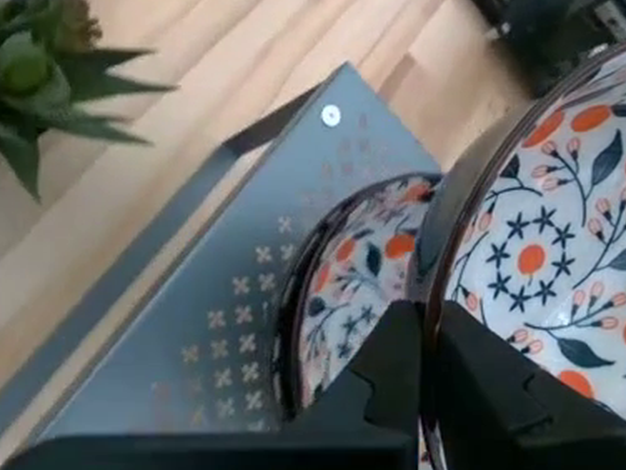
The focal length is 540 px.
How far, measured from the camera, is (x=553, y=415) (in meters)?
0.060

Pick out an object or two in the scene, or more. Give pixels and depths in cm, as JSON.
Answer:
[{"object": "small spiky green plant", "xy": [0, 55], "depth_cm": 22.6}]

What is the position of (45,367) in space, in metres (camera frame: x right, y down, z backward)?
(-0.146, 0.073, -0.315)

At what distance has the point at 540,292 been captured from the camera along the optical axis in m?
0.155

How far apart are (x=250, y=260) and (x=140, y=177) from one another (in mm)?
166

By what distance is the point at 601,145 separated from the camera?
0.144m

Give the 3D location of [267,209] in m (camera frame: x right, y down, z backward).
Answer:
(-0.018, -0.010, -0.224)

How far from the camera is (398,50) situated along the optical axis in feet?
1.572

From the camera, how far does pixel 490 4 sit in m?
0.535

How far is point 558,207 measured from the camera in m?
0.149

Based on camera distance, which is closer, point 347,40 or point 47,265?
point 47,265

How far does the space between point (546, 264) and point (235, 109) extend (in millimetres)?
286

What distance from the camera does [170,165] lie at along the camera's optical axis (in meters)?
0.365

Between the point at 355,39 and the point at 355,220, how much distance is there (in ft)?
1.067

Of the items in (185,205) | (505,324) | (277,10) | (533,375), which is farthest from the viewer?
(277,10)

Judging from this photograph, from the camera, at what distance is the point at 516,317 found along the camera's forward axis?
15.3 centimetres

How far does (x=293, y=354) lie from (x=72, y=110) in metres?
0.163

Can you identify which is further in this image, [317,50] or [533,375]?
[317,50]
